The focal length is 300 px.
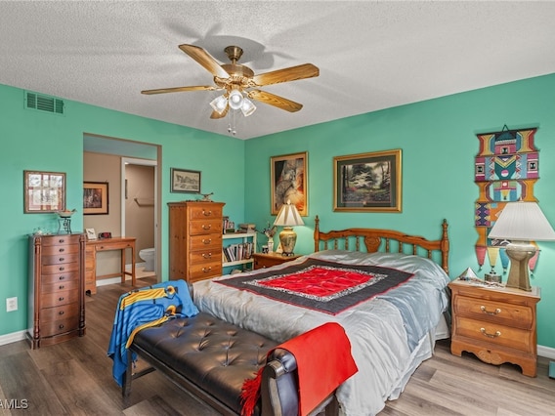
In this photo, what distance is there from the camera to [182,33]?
204 cm

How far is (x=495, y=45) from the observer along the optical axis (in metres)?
2.21

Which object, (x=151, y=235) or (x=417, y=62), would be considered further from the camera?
(x=151, y=235)

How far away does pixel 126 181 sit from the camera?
644 centimetres

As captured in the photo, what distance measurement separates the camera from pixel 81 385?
2.19 meters

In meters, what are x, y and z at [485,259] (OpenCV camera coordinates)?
(2.06, 0.51, 2.96)

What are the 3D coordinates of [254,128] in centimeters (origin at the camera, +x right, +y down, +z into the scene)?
(-36, -123, 455)

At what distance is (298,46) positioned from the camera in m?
2.21

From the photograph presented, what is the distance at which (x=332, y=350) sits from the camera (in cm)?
141

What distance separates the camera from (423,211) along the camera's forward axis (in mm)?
3359

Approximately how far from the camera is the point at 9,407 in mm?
1938

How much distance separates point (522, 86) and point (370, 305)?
100 inches

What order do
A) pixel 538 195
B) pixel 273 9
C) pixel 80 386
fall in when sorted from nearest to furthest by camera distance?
pixel 273 9 → pixel 80 386 → pixel 538 195

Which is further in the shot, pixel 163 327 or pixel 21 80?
pixel 21 80

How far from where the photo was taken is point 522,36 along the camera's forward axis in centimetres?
210

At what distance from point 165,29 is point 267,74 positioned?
2.46 ft

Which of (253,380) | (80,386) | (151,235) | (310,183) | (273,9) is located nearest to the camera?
(253,380)

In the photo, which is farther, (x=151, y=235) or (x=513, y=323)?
(x=151, y=235)

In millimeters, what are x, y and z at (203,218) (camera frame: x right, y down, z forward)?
(-1025, 142, 4080)

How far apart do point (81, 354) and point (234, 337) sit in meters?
1.78

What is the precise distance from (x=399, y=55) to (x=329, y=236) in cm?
238

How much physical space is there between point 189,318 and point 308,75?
6.21 ft

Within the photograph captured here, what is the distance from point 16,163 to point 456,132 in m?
4.55
